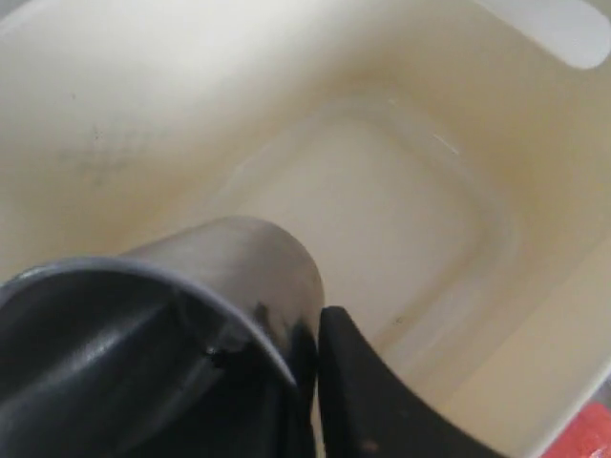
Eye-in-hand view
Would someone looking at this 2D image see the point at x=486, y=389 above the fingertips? no
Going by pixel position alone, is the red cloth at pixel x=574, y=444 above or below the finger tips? below
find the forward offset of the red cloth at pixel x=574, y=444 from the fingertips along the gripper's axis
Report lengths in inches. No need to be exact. 1 in
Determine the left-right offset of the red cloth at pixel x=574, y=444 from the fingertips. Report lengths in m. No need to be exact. right by 0.10 m
